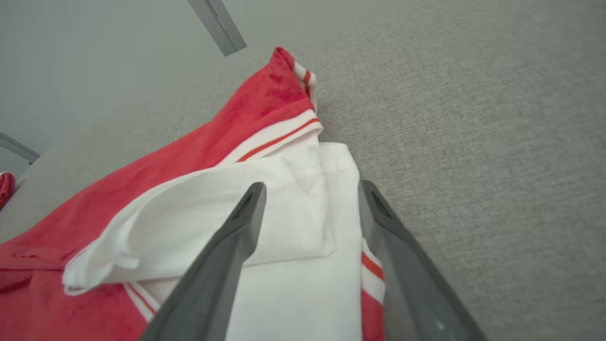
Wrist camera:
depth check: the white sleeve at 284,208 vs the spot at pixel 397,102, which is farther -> That's the spot at pixel 397,102.
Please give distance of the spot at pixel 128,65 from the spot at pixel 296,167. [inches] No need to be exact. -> That's roughly 31 in.
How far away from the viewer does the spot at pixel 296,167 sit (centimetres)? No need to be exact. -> It's about 12 cm away.
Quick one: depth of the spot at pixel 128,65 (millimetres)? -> Somewhere near 659 mm.
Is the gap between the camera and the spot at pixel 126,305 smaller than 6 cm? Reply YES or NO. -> NO.
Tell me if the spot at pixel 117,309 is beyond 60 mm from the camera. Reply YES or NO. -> YES.
